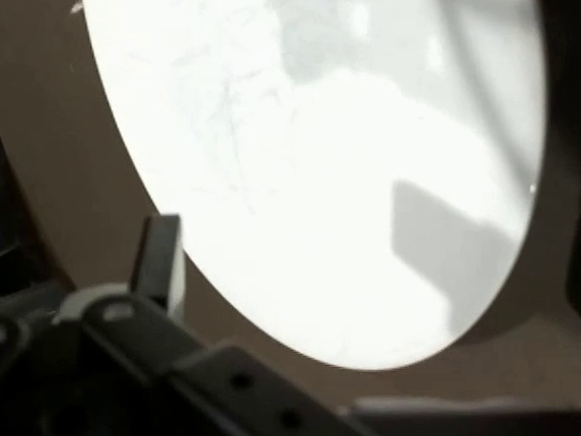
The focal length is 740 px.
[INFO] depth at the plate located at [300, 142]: 23 cm
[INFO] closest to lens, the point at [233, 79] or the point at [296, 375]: the point at [233, 79]
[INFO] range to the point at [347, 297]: 23 cm
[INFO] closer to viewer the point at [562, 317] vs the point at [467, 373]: the point at [562, 317]
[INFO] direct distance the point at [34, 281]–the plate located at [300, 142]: 42 cm
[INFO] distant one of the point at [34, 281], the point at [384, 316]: the point at [34, 281]
